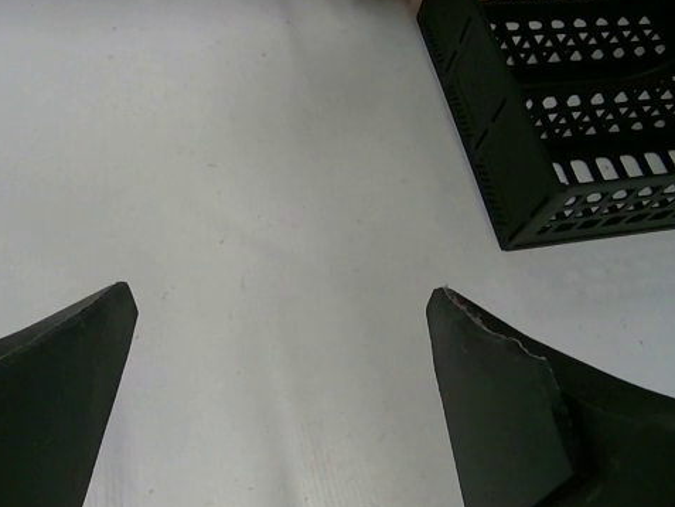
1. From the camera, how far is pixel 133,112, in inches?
It's about 17.2 inches away.
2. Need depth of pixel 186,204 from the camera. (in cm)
Around 40.8 centimeters.
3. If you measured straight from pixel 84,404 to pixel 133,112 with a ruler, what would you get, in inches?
Looks like 14.6 inches.
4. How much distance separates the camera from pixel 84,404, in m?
I'd estimate 0.117 meters.
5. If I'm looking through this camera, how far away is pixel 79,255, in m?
About 0.378 meters.
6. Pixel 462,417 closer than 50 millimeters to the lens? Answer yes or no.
no
